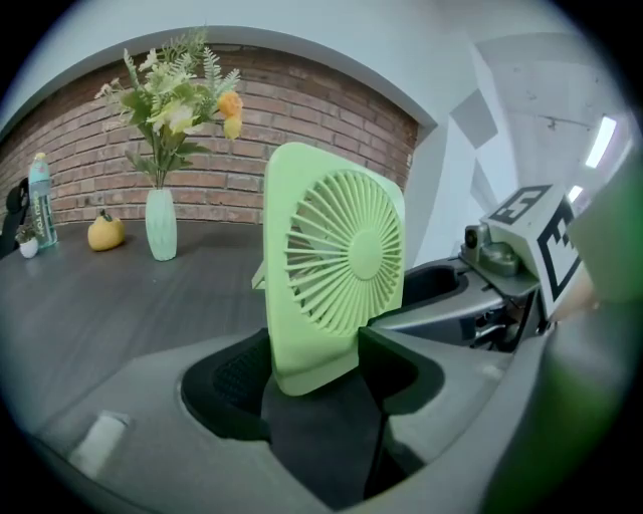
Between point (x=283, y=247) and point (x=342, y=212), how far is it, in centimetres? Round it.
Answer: About 5 cm
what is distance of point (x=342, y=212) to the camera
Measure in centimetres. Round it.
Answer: About 11 cm
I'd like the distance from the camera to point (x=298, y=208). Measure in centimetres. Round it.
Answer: About 10 cm
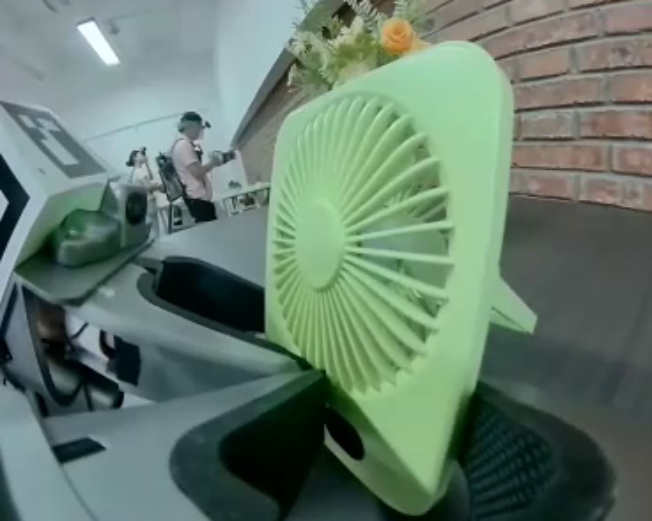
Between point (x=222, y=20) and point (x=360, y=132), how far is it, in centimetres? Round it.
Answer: About 362 cm
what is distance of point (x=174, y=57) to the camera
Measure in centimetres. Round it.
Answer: About 346 cm
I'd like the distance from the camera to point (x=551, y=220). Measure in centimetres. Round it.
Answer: About 31 cm
